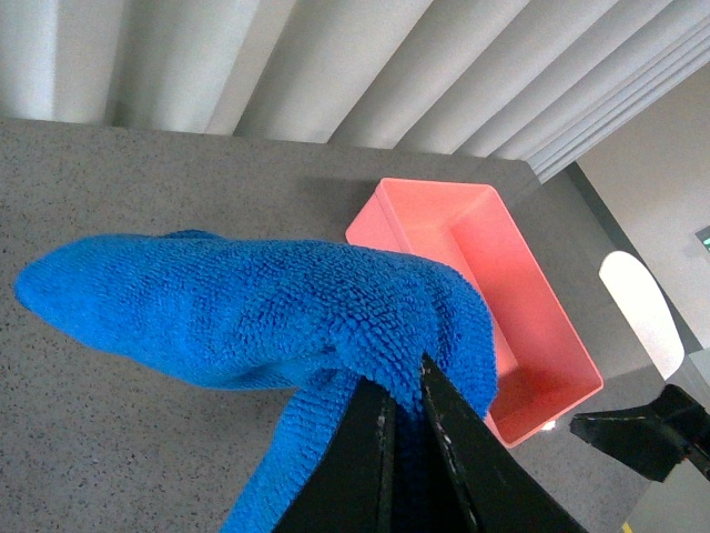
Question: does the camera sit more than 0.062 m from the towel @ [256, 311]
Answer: yes

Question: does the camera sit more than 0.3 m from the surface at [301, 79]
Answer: yes

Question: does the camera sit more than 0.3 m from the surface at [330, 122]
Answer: yes

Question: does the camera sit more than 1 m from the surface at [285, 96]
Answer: no

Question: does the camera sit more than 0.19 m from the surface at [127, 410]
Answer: yes

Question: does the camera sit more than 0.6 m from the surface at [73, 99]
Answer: no

